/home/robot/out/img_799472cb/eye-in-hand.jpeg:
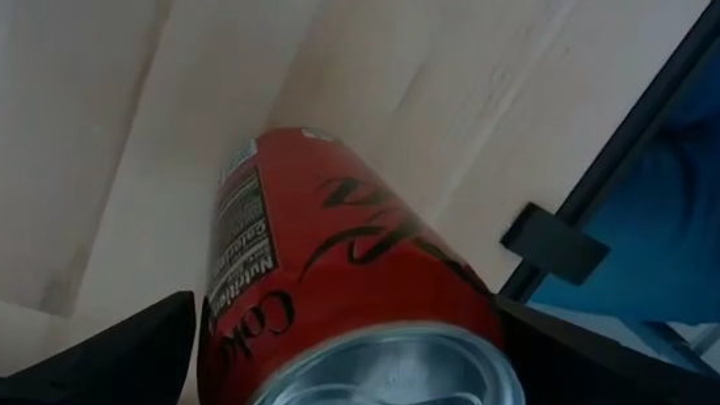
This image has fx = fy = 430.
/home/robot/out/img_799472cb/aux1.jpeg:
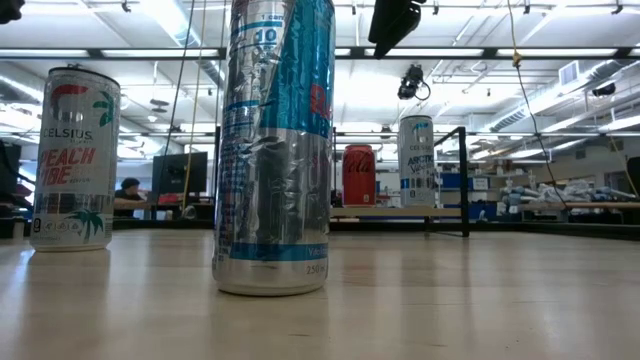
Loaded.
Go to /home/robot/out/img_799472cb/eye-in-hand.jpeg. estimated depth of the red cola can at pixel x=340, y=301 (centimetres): 7.2
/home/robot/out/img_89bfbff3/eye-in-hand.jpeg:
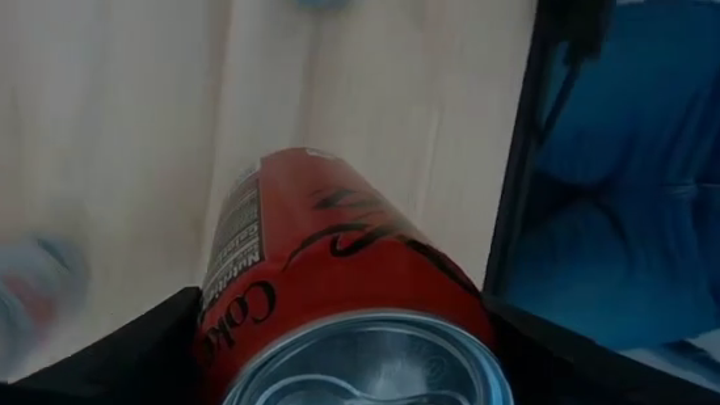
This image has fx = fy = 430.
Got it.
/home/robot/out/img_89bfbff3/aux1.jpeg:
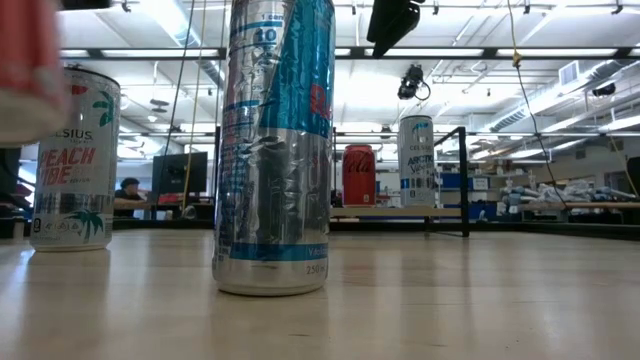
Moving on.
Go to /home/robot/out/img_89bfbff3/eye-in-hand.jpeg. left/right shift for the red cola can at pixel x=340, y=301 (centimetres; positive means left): 0.4
